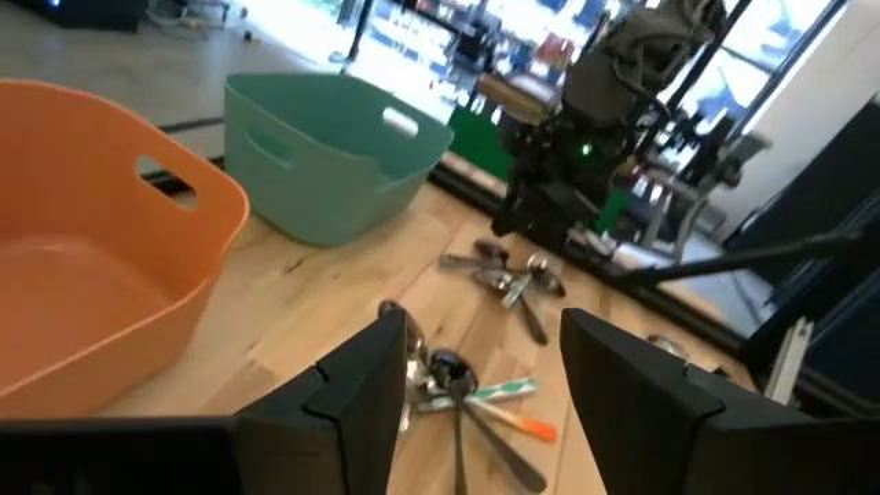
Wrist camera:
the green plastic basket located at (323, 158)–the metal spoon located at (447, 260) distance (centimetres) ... 21.6
